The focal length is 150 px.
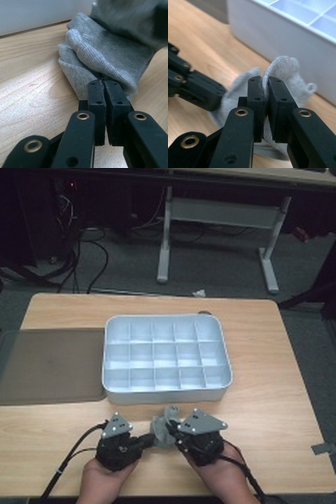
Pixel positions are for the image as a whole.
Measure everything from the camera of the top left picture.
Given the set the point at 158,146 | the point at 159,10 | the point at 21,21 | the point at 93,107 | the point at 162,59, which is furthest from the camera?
the point at 162,59

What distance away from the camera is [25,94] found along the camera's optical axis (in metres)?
0.112

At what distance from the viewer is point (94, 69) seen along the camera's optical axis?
101 millimetres

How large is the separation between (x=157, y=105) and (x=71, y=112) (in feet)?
0.300

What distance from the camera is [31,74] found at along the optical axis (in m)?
0.124

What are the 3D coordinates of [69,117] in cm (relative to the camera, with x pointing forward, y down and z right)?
(11.3, 2.5, -1.1)

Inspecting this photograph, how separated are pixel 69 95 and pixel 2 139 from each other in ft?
0.181

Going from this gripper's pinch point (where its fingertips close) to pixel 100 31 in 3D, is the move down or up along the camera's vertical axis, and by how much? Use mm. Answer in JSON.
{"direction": "up", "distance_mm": 49}

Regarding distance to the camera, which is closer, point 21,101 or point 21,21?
point 21,101

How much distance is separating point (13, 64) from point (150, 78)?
0.145 m

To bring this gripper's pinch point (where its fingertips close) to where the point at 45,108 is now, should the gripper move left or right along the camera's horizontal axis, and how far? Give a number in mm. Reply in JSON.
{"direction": "left", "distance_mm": 40}

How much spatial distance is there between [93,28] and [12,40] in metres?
0.074

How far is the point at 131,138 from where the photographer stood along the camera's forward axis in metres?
0.063

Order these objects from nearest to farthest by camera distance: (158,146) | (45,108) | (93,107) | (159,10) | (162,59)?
(158,146), (93,107), (159,10), (45,108), (162,59)

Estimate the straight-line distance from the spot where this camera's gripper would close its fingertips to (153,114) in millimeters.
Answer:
66

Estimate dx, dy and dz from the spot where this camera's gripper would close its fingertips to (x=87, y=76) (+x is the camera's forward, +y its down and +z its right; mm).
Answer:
(-13, -12, -10)

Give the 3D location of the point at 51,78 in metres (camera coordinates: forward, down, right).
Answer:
(0.128, -0.005, -0.027)

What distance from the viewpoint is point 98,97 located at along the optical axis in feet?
0.247

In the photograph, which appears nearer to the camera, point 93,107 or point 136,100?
point 93,107

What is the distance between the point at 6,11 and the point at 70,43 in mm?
56

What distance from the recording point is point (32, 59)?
0.133 m

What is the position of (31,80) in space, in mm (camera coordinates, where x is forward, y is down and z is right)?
(120, -3, -41)

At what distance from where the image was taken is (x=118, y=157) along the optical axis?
4.25 inches

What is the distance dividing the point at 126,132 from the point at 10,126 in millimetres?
72

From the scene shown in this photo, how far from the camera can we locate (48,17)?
0.153 meters

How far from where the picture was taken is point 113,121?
0.073 meters
